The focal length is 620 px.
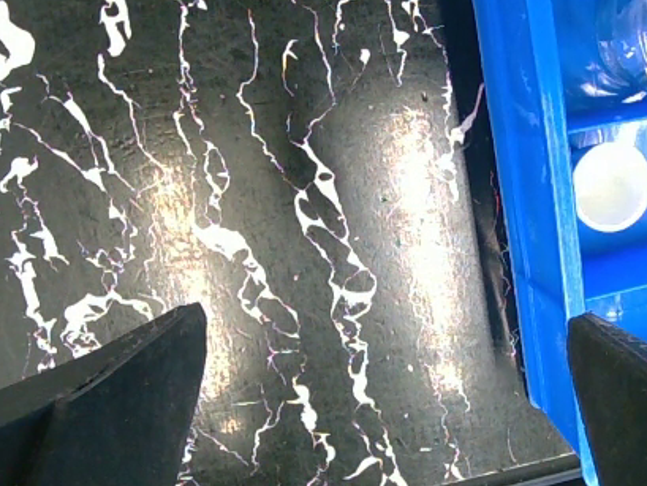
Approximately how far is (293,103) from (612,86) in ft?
0.558

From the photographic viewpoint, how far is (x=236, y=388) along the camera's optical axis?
1.164ft

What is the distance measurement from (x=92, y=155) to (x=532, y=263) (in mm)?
226

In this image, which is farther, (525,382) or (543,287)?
(525,382)

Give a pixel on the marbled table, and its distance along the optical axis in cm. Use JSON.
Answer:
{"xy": [206, 173], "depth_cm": 32.9}

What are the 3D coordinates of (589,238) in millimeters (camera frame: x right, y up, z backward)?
(151, 3, -335)

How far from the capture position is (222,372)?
35.2 cm

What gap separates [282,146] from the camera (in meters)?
0.328

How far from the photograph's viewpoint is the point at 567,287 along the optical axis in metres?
0.262

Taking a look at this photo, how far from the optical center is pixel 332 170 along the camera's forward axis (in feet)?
1.087

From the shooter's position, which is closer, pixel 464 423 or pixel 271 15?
pixel 271 15

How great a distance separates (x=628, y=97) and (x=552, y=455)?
0.223 metres

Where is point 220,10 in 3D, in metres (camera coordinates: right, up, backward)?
(-0.050, 0.115, -0.312)

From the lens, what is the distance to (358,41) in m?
0.318

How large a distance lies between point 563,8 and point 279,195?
0.593 feet

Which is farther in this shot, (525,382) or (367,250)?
(525,382)

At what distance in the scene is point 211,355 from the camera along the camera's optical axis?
35.0 cm

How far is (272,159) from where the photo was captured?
0.329 metres
